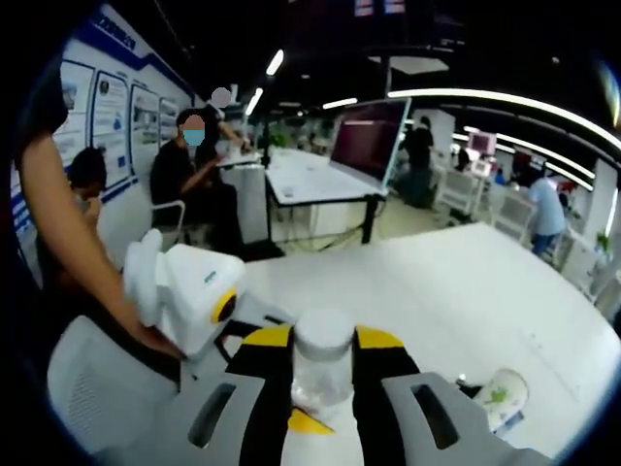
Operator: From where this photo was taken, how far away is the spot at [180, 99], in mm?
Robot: 2541 millimetres.
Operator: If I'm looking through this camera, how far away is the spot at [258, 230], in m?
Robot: 1.693 metres.
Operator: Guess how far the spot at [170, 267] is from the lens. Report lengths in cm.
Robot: 9.3 centimetres.
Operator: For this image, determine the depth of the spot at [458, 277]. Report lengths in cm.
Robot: 41.6 centimetres.
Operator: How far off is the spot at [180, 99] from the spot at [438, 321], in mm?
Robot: 4526 millimetres.
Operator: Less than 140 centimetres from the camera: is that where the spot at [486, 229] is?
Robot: Yes.
